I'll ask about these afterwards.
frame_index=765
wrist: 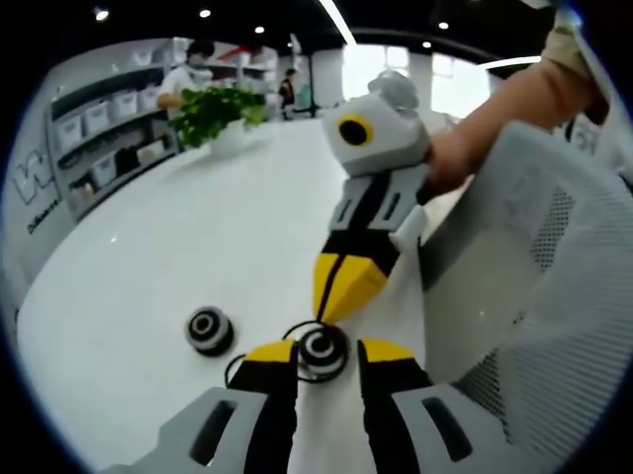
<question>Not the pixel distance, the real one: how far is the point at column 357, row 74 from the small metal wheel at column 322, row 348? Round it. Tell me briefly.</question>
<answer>210 inches or so.</answer>
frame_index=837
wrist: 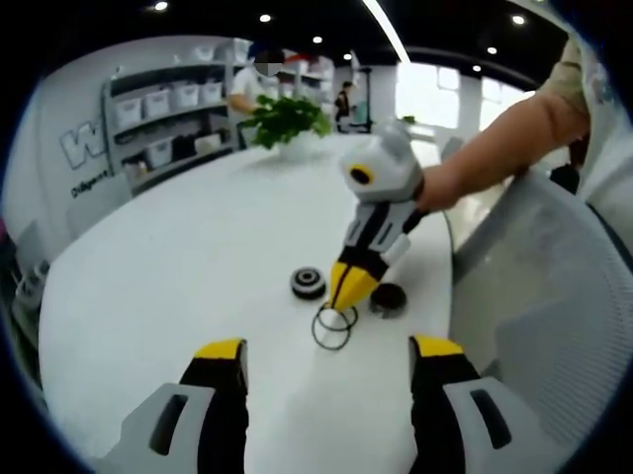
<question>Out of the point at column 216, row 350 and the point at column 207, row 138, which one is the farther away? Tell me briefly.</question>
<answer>The point at column 207, row 138 is the farther one.</answer>
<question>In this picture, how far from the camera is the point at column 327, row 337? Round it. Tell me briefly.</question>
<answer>That's 8 inches.</answer>
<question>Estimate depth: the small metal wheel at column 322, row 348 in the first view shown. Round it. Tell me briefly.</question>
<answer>Maybe 5 inches.</answer>
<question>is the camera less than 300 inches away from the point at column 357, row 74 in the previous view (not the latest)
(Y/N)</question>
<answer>Y.</answer>
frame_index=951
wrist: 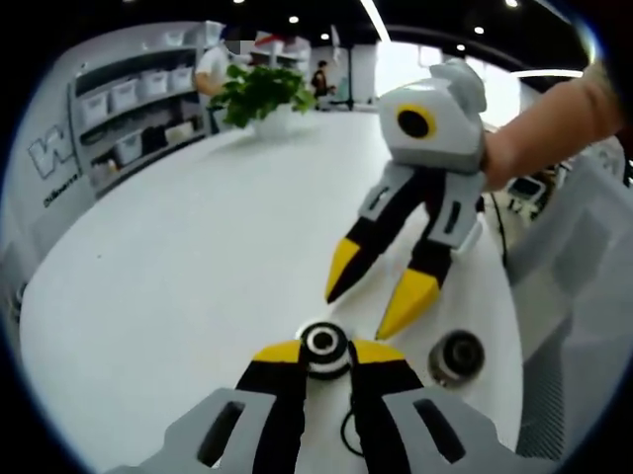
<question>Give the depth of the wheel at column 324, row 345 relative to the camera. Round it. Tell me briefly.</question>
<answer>Approximately 5 inches.</answer>
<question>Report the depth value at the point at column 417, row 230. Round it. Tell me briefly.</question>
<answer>That's 9 inches.</answer>
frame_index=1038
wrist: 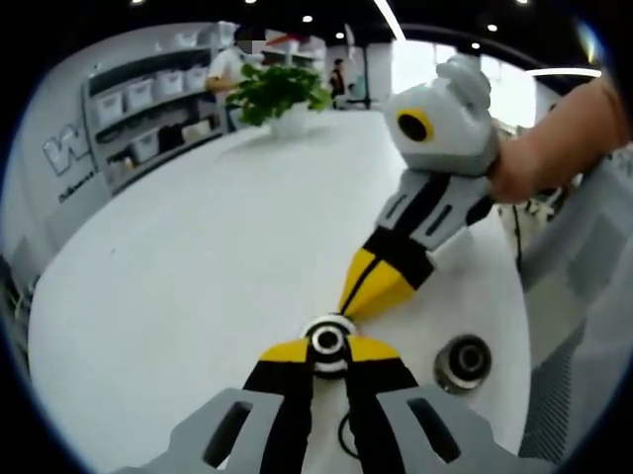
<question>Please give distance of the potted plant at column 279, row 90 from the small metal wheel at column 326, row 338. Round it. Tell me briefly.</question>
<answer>About 27 inches, straight-line.</answer>
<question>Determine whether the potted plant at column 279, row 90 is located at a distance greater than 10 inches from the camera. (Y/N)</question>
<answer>Y.</answer>
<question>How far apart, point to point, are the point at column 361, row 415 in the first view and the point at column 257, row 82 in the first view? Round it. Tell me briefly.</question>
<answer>The distance is about 170 inches.</answer>
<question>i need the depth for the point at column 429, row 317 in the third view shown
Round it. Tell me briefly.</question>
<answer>Somewhere near 6 inches.</answer>
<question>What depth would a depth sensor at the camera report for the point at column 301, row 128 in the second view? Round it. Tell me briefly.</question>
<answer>Roughly 29 inches.</answer>
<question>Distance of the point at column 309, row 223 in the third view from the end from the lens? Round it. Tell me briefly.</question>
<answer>15 inches, roughly.</answer>
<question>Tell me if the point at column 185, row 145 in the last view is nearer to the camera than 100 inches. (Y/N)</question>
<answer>Y.</answer>
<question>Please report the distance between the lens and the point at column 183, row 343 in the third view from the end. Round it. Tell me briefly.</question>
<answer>That's 7 inches.</answer>
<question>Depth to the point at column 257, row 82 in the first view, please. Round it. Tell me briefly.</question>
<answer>It's about 114 inches away.</answer>
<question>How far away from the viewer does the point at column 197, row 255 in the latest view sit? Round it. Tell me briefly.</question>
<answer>9 inches.</answer>
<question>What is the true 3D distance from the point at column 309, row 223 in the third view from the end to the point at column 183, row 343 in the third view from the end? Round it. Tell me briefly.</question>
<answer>Straight line: 12 inches.</answer>
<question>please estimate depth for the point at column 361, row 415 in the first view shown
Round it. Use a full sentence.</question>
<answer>The camera is 4 inches from the point at column 361, row 415 in the first view shown.</answer>
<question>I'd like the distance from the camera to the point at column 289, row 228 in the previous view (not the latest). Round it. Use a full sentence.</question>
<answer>The point at column 289, row 228 in the previous view (not the latest) sits about 10 inches away.</answer>
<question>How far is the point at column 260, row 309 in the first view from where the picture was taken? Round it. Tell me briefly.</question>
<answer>Roughly 7 inches.</answer>
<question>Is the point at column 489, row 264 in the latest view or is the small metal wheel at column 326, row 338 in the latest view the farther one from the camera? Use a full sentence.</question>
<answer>The point at column 489, row 264 in the latest view is further away.</answer>
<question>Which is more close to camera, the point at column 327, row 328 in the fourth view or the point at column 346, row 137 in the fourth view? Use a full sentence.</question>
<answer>Pretty sure it's the point at column 327, row 328 in the fourth view.</answer>
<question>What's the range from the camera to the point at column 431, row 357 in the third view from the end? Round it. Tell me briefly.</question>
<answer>I'd say 3 inches.</answer>
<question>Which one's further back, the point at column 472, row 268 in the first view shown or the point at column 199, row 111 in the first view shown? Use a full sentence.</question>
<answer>I think the point at column 199, row 111 in the first view shown.</answer>
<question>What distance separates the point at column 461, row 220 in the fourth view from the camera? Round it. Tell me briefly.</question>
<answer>About 4 inches.</answer>
